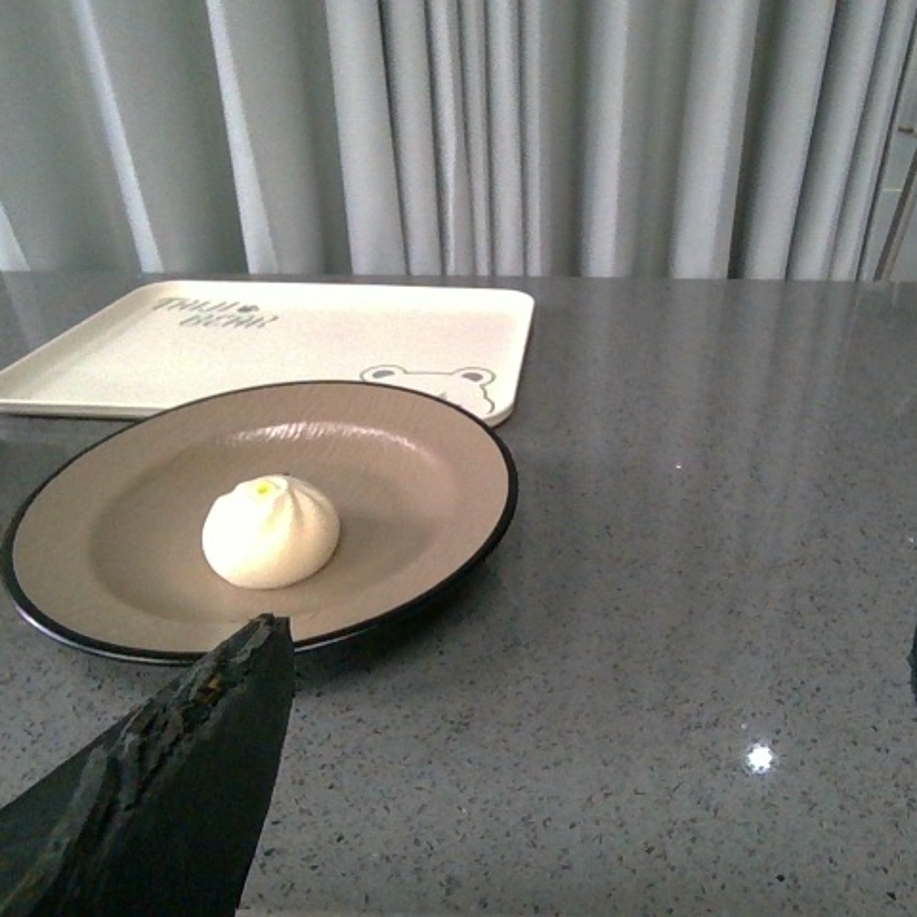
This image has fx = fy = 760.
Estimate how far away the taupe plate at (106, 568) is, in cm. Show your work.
True size ≈ 21.5 cm
Edge pixels: (3, 548), (516, 492)
Apparent size = √((516 - 3)² + (548 - 492)²) = 516 px
Distance = focal length · true size / apparent size = 760 · 21.5 / 516 = 31.7 cm
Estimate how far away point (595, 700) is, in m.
0.300
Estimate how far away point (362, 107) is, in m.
0.709
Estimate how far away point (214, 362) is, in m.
0.593
